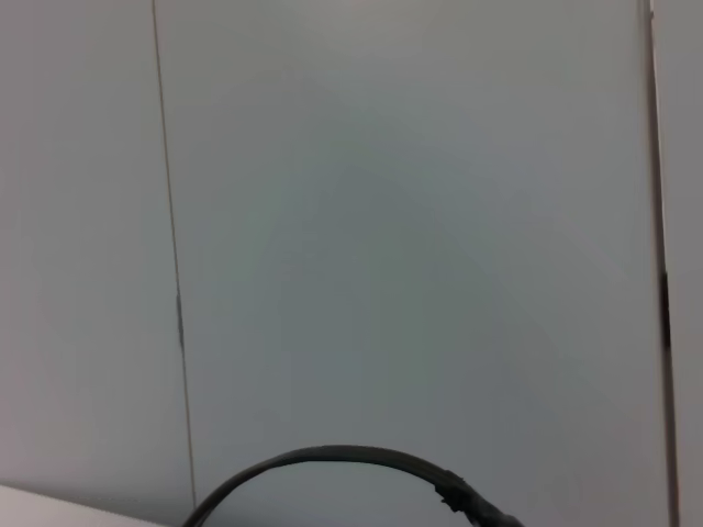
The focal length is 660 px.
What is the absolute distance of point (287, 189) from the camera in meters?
0.521

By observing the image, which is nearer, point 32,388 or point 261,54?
point 261,54

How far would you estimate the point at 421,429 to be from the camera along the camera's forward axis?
47.4 cm

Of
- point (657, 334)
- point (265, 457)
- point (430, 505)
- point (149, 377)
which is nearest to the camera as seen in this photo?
point (657, 334)

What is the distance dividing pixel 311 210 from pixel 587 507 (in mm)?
278

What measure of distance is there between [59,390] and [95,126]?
0.265m

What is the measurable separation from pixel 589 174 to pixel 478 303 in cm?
10.8

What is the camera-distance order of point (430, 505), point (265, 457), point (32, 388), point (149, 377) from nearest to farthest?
point (430, 505)
point (265, 457)
point (149, 377)
point (32, 388)

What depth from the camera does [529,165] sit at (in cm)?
41.2

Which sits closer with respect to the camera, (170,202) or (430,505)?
(430,505)

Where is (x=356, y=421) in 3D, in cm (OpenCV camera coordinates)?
(-0.2, 11.9, 50.4)

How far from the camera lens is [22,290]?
68.1 centimetres

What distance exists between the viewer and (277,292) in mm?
536

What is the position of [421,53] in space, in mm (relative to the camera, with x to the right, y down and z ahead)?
(42, -142, 447)

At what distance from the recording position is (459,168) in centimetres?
43.8

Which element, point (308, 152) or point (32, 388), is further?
point (32, 388)

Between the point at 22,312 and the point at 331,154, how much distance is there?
0.396m

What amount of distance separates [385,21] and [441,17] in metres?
0.043

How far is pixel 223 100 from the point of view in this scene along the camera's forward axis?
550 mm

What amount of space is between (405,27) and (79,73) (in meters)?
0.337

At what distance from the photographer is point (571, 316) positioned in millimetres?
406

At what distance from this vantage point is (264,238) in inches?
21.18

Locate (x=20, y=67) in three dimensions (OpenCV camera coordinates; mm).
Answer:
(-329, -192, 653)
